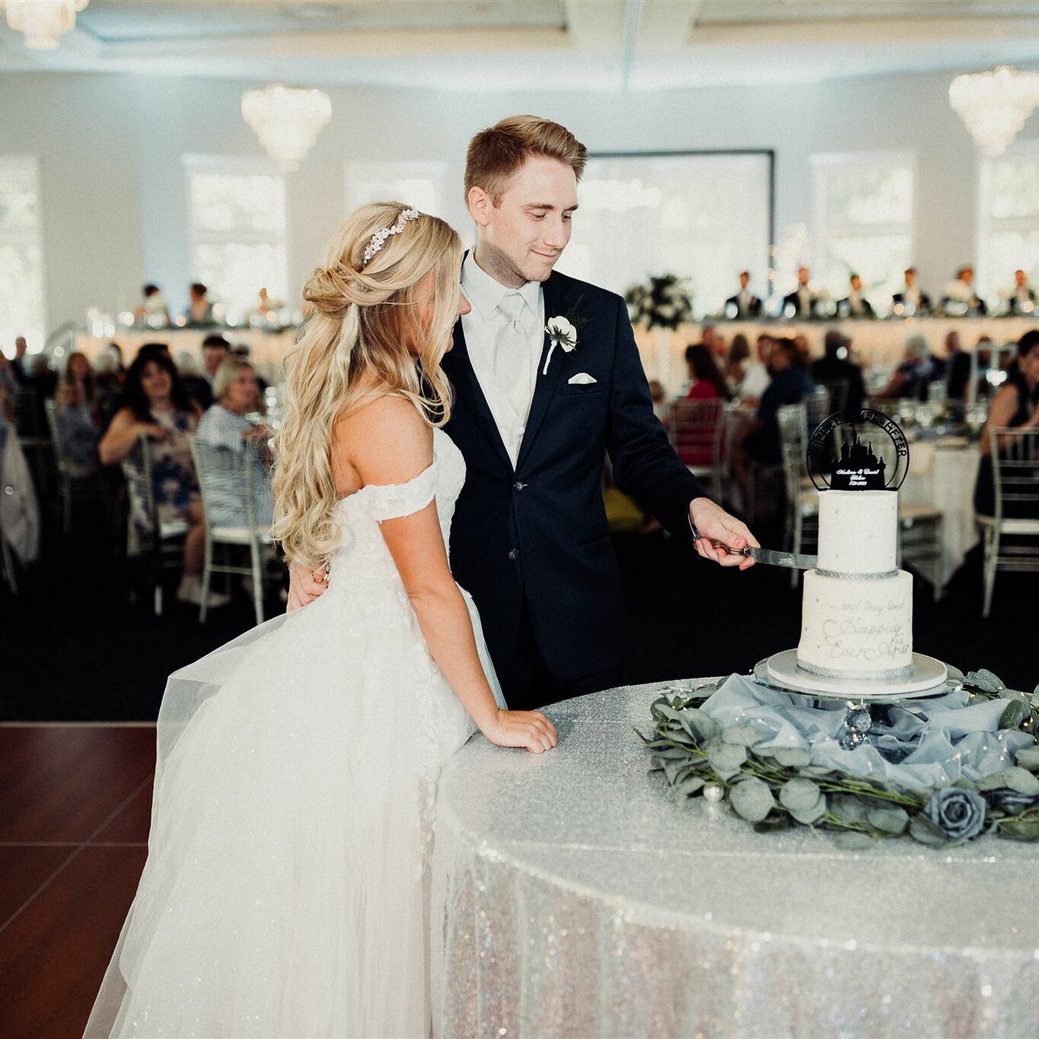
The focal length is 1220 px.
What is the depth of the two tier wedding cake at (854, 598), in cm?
146.5
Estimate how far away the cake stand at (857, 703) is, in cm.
149.9
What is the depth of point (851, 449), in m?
1.502
